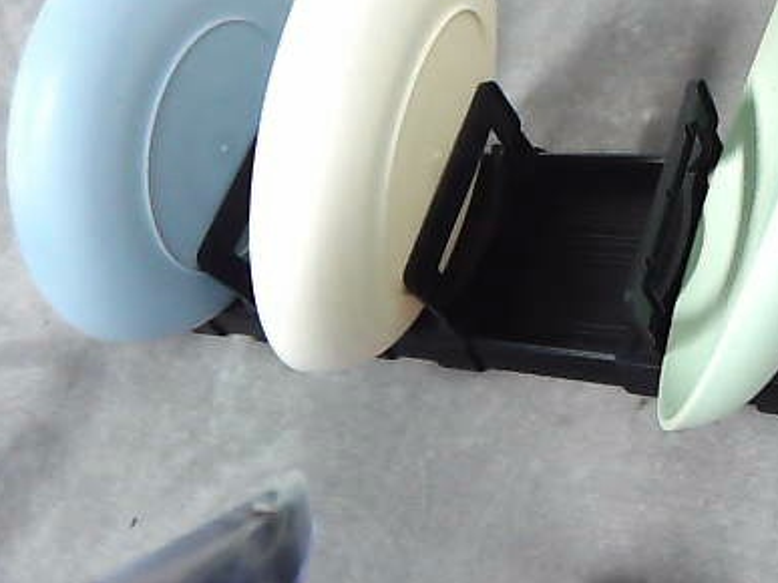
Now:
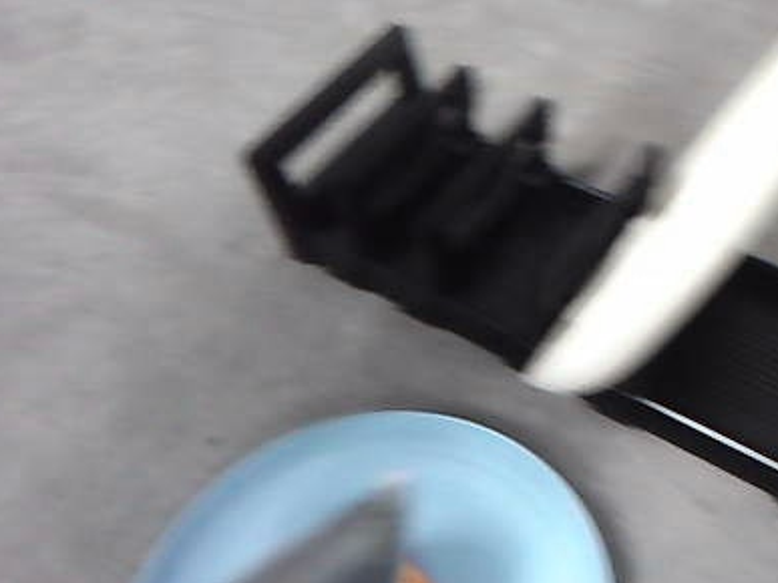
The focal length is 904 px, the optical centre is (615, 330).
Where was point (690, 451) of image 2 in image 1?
[537, 373]
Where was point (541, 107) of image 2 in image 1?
hidden
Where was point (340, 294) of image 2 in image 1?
[214, 348]
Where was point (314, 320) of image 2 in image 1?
[197, 381]
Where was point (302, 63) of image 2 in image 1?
hidden
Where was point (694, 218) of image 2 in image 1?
[278, 161]
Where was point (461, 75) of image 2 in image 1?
hidden
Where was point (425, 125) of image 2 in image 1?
hidden
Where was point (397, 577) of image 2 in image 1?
on the gripper
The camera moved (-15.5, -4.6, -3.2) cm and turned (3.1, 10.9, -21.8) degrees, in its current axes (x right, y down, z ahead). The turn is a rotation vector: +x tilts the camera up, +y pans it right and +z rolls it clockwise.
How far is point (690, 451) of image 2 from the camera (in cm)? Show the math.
In image 1: (537, 373)
Lens distortion: small
Without the rotation = (537, 373) rotated by (-3.1, -10.9, 21.8) degrees = (342, 357)
Parallax in x = 342 - 690 = -348 px
Pixels from centre = 342 - 615 = -273 px
Depth = (focal length * move right - pixels from centre * move ahead) / parallax = (904 * (-15.5) - (-273) * (-3.2)) / (-348) = (-14012 - 873.6) / (-348) = -14885.6 / (-348) = 42.8 cm
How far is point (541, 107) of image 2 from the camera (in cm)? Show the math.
In image 1: hidden, so can't triangulate
Depth ≈ 45.8 cm
